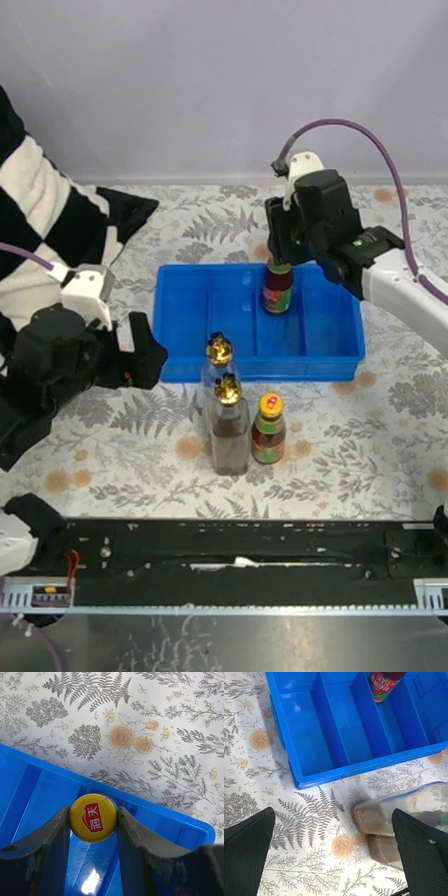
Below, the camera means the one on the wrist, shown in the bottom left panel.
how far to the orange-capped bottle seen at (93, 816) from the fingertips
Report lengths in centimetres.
1.7 cm

